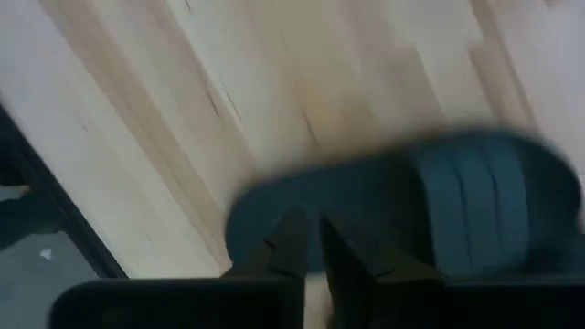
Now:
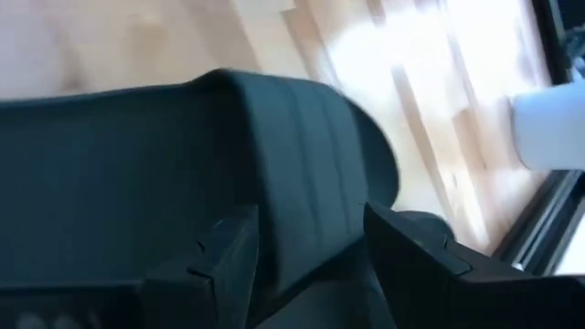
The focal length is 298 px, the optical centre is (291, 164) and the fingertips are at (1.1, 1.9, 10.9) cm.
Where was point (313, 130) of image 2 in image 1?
[476, 194]
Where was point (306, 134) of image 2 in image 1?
[468, 197]
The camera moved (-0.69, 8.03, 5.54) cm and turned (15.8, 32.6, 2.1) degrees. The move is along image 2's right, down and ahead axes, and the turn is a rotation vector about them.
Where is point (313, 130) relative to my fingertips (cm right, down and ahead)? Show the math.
Same point in image 1: (476, 194)
Lens distortion: small
With the camera's turn undone = (476, 194) rotated by (-15.8, -32.6, -2.1) degrees = (293, 268)
Parallax in y = 268 - 130 = 138 px
Pixels from centre = 268 - 164 = 104 px
Depth = (focal length * move down - pixels from centre * move ahead) / parallax = (298 * 8.03 - 104 * 5.54) / 138 = (2392.94 - 576.16) / 138 = 1816.78 / 138 = 13.2 cm
Right of the camera = (x - centre x) * depth / focal length = (313 - 291) * 13.2 / 298 = 1.0 cm
Down from the camera = (y - centre y) * depth / focal length = (130 - 164) * 13.2 / 298 = -1.5 cm
From the fingertips = (right, down, depth) - fingertips = (1.0, -1.5, 13.2) - (1.1, 1.9, 10.9) = (-0.1, -3.4, 2.3) cm
Would the fingertips close on that exact spot? no
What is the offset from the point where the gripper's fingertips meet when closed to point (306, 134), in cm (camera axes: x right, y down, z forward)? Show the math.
Same point in image 1: (468, 197)
Lens distortion: small
With the camera's turn undone = (468, 197) rotated by (-15.8, -32.6, -2.1) degrees = (287, 272)
Parallax in y = 272 - 134 = 138 px
Pixels from centre = 272 - 164 = 108 px
Depth = (focal length * move down - pixels from centre * move ahead) / parallax = (298 * 8.03 - 108 * 5.54) / 138 = (2392.94 - 598.32) / 138 = 1794.62 / 138 = 13.0 cm
Right of the camera = (x - centre x) * depth / focal length = (306 - 291) * 13.0 / 298 = 0.7 cm
Down from the camera = (y - centre y) * depth / focal length = (134 - 164) * 13.0 / 298 = -1.3 cm
From the fingertips = (right, down, depth) - fingertips = (0.7, -1.3, 13.0) - (1.1, 1.9, 10.9) = (-0.4, -3.2, 2.1) cm
Would the fingertips close on that exact spot? no
